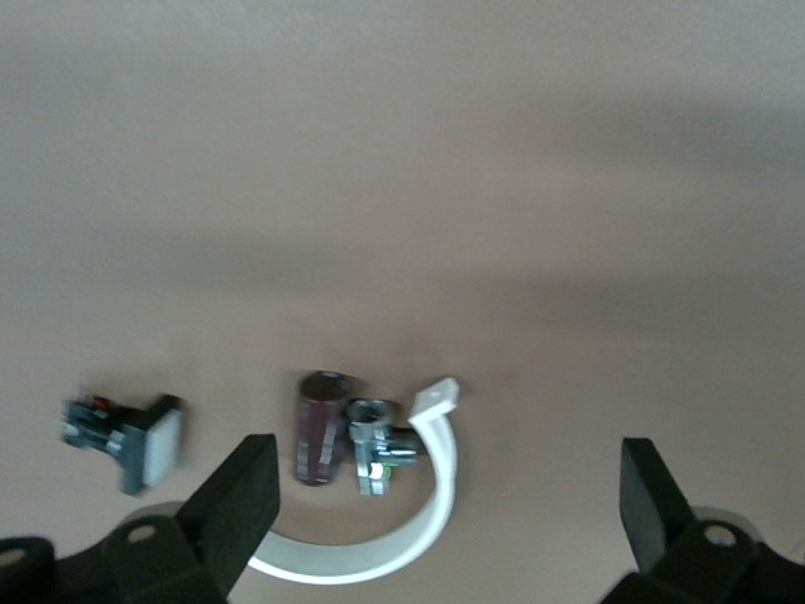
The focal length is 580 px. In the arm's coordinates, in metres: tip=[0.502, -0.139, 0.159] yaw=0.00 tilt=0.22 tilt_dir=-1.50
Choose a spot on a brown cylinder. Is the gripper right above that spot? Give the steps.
Brown cylinder: at (320, 428)
Spot straight below the gripper: (461, 273)
Error right in the image: about -0.081 m
Error up in the image: about -0.083 m
Image right, in the arm's axes = (cos(yaw), sin(yaw)) = (cos(0.00), sin(0.00)) = (1.000, 0.000)
Image up, in the arm's axes = (-sin(yaw), cos(yaw)) = (0.000, 1.000)
Move = error right * image right + error up * image up = -0.081 * (1.000, 0.000) + (-0.083) * (0.000, 1.000) = (-0.081, -0.083) m
New position = tip + move = (0.502, -0.139) + (-0.081, -0.083) = (0.421, -0.222) m
Distance to move = sqrt((-0.081)^2 + (-0.083)^2) = 0.116 m
Lined up (within 0.02 m)? 0.116 >= 0.02, so no
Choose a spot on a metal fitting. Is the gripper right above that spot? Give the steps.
Metal fitting: at (376, 446)
Spot straight below the gripper: (461, 273)
Error right in the image: about -0.053 m
Error up in the image: about -0.103 m
Image right, in the arm's axes = (cos(yaw), sin(yaw)) = (cos(0.00), sin(0.00)) = (1.000, 0.000)
Image up, in the arm's axes = (-sin(yaw), cos(yaw)) = (0.000, 1.000)
Move = error right * image right + error up * image up = -0.053 * (1.000, 0.000) + (-0.103) * (0.000, 1.000) = (-0.053, -0.103) m
New position = tip + move = (0.502, -0.139) + (-0.053, -0.103) = (0.449, -0.242) m
Distance to move = sqrt((-0.053)^2 + (-0.103)^2) = 0.116 m
Lined up (within 0.02 m)? 0.116 >= 0.02, so no
